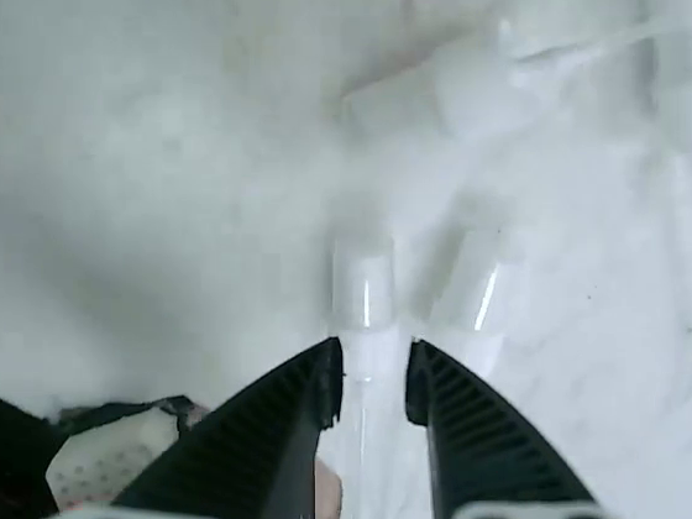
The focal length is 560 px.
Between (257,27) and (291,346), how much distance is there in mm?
99

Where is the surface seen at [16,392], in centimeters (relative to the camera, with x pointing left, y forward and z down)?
(12.6, 21.9, 5.1)

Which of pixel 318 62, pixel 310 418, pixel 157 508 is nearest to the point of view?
pixel 157 508

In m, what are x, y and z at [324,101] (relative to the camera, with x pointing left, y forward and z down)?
(0.006, 0.147, -0.041)

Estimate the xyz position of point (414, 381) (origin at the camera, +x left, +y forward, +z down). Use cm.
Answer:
(-1.5, 12.2, 2.7)

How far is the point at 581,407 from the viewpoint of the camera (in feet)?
0.602

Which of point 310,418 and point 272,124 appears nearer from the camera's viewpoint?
point 310,418

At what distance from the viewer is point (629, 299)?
0.529ft

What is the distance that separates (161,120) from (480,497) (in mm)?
126

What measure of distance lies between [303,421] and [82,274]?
0.116 metres

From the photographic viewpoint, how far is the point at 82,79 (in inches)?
6.07

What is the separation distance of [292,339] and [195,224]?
1.93 inches

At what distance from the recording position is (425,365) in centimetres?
12.1

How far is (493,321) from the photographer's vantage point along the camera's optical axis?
17.1 cm

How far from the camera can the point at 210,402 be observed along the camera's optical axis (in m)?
0.206

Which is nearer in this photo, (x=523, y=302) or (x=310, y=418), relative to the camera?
(x=310, y=418)

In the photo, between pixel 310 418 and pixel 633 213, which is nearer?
pixel 310 418

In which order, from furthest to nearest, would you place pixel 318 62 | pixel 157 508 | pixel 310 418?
pixel 318 62, pixel 310 418, pixel 157 508

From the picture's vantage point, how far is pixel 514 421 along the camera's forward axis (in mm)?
100

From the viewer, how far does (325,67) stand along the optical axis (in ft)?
0.469

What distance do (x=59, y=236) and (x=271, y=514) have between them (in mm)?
133

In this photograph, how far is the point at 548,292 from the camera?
6.45 inches

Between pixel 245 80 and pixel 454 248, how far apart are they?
7.4 centimetres
